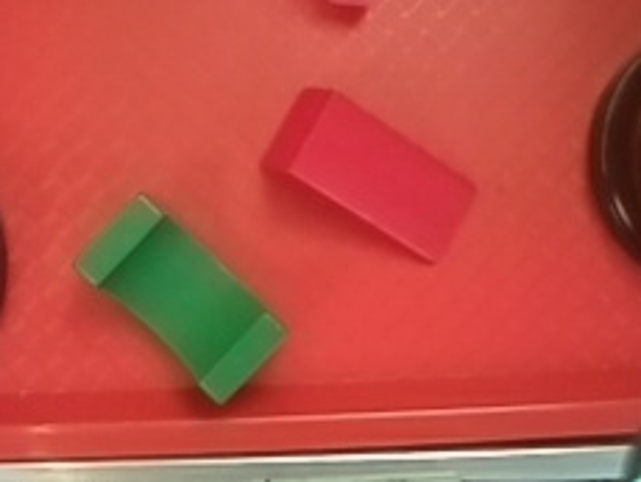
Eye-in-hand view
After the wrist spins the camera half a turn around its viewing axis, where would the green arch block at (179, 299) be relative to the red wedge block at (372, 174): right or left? right
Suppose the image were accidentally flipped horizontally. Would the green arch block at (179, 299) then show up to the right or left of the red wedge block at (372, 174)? right
